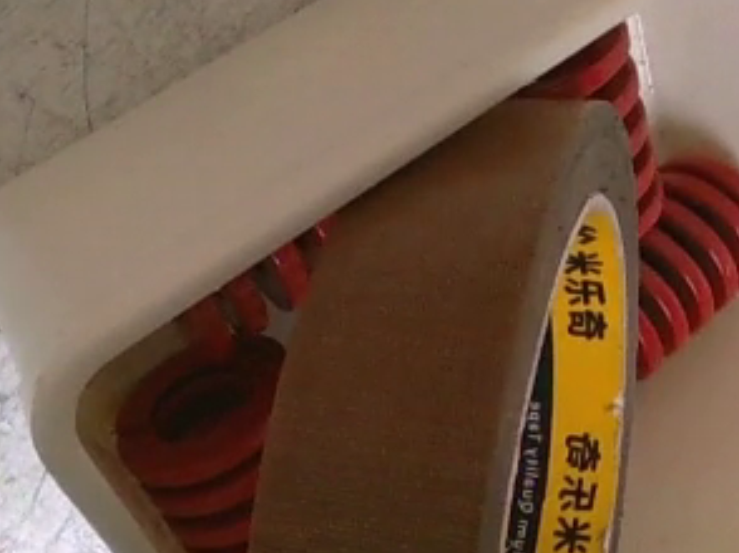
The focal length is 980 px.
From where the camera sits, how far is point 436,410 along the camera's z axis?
0.08 m

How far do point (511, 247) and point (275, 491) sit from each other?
0.03 m

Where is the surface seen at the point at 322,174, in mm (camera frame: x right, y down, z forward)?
(-4, -9, 92)

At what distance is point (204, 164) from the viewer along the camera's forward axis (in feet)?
0.37

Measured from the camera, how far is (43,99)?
143mm

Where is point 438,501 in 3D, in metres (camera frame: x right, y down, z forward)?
(0.005, 0.018, 0.076)

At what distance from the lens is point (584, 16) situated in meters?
0.10

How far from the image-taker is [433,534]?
75 millimetres

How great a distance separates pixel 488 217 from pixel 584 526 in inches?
2.75

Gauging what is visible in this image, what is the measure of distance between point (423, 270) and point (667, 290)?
0.10 metres

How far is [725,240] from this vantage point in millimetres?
182

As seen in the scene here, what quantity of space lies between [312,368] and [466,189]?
22mm

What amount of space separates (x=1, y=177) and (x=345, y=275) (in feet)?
0.25

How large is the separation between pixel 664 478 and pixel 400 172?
0.371ft

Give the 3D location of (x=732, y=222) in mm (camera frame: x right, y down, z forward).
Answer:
(67, -10, 182)

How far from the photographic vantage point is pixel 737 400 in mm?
188

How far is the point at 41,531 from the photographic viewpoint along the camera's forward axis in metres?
0.16

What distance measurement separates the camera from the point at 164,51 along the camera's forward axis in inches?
5.93
